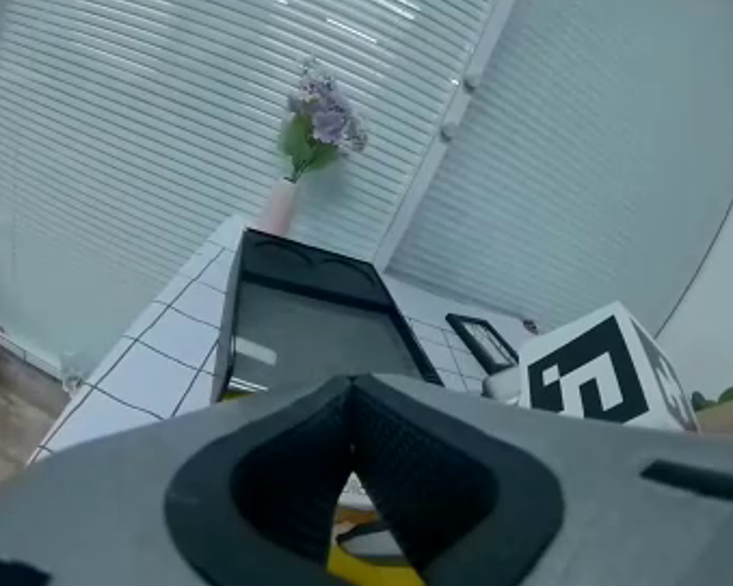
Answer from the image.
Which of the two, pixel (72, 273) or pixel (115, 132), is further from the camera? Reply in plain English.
The more distant is pixel (72, 273).
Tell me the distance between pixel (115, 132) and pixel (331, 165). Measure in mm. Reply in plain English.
My estimate is 458 mm.
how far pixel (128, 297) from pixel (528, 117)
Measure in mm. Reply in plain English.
Around 1003 mm, point to point.
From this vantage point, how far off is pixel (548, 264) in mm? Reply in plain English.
About 775 mm from the camera.
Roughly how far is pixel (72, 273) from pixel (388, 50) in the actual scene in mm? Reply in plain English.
The distance is about 897 mm.
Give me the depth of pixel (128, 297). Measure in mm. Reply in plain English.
Depth: 687 mm.
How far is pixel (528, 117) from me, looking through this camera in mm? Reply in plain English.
It's about 583 mm away.
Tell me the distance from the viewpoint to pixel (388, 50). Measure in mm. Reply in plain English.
Around 492 mm.
